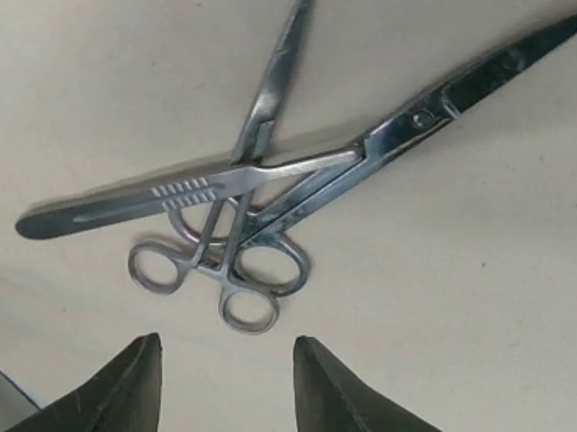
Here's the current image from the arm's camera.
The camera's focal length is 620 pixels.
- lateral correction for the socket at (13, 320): Socket not found.
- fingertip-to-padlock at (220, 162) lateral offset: Not in frame.
